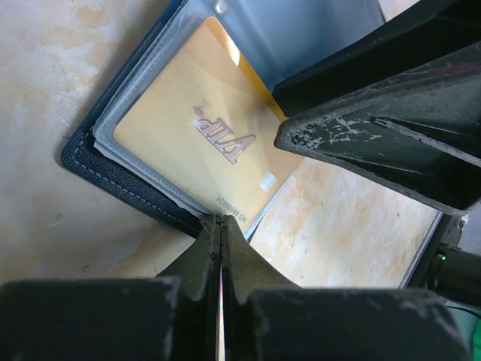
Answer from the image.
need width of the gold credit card 5.5 centimetres
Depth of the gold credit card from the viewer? 12.4 centimetres
